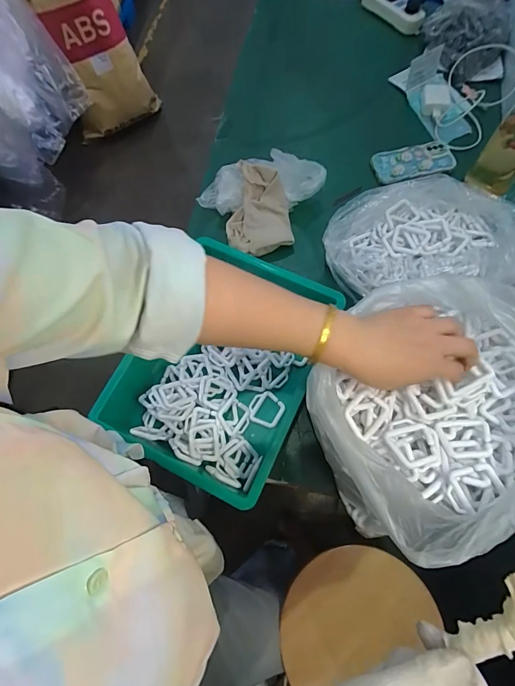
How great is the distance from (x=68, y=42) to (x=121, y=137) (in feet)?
1.56

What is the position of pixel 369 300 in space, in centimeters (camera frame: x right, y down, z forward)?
(11.7, -4.4, 36.8)

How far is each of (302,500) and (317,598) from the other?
607mm

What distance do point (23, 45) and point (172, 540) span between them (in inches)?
73.94

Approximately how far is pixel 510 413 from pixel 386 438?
0.513ft

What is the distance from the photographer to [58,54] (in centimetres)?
146.7

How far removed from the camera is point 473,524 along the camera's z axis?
0.32m

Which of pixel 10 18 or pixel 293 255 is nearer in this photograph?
pixel 293 255

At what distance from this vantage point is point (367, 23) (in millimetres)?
911

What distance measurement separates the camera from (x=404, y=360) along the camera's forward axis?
33.5cm

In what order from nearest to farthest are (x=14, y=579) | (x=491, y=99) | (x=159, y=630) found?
1. (x=14, y=579)
2. (x=159, y=630)
3. (x=491, y=99)

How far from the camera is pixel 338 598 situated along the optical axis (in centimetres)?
63.0

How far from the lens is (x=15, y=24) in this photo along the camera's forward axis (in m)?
1.31

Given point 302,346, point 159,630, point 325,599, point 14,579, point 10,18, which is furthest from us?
point 10,18

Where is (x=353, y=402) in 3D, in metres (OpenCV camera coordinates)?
(0.108, 0.067, 0.397)

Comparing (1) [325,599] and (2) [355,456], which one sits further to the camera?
(1) [325,599]

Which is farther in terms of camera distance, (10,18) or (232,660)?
(10,18)

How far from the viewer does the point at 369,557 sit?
65.5 cm

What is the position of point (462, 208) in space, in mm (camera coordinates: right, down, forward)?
(346, -227, 599)

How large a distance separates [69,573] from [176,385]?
1.275ft

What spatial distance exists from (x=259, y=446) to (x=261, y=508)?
817 mm

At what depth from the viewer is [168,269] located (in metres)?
0.28

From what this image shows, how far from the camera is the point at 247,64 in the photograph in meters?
0.95
